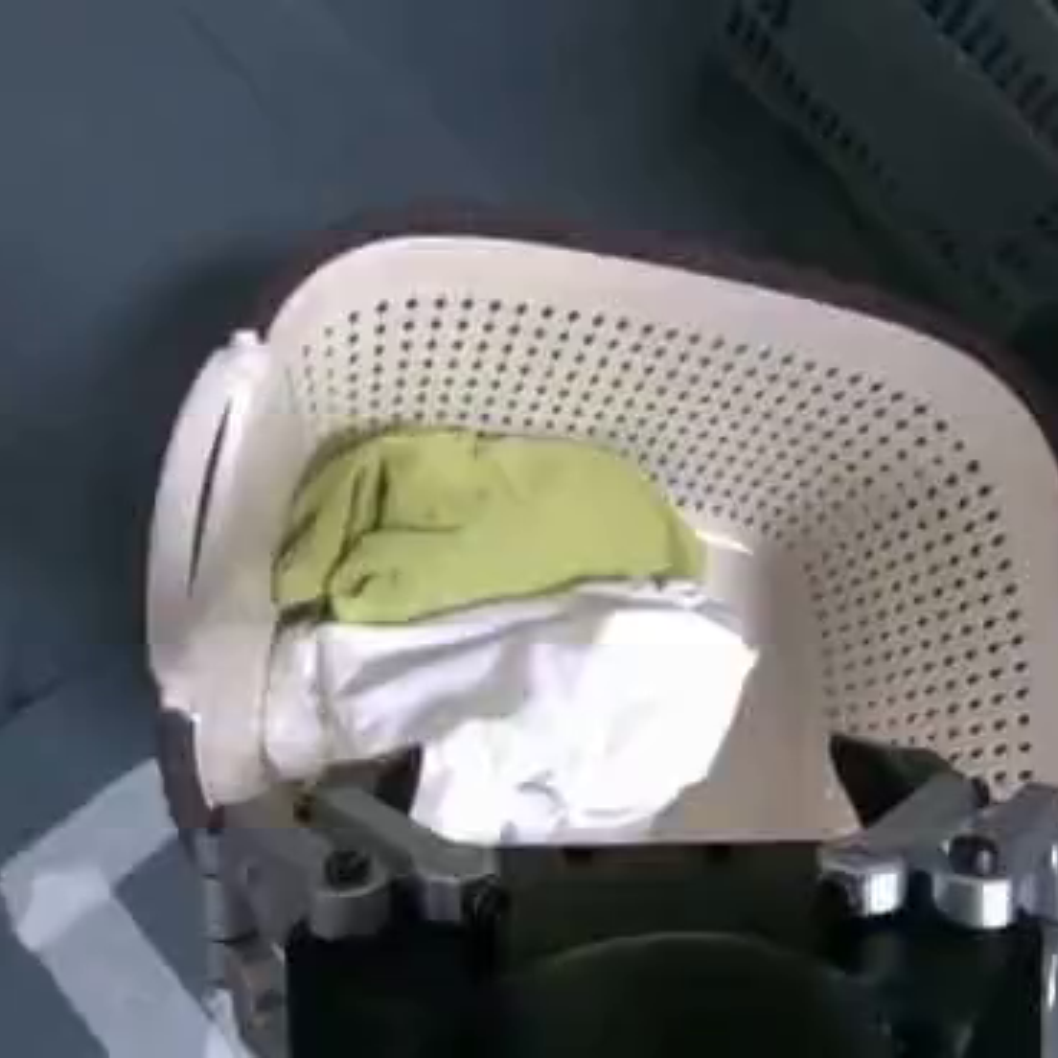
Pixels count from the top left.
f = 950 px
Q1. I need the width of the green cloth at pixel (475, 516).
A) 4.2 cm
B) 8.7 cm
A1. B

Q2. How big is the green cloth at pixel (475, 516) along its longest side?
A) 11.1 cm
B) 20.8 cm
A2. B

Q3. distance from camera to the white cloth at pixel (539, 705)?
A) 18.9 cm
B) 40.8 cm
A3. B

